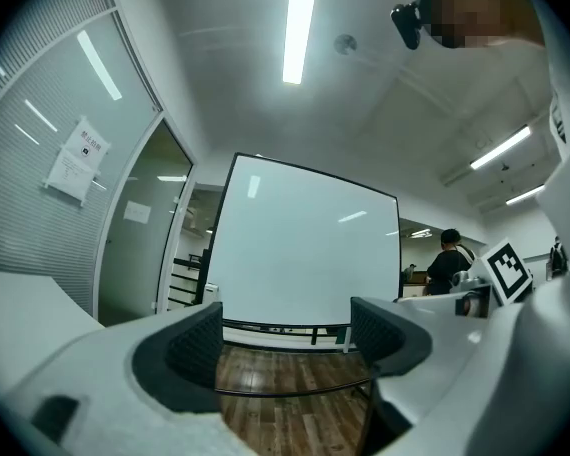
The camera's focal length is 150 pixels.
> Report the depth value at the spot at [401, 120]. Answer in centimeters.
Approximately 183.4 centimeters.
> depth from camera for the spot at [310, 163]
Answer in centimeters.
235.2 centimeters or so.
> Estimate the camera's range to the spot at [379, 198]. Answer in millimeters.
951 millimeters or so.
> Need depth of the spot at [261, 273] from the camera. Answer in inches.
Estimated at 27.1 inches.
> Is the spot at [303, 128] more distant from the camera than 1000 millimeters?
yes
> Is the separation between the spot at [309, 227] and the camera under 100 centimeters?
yes
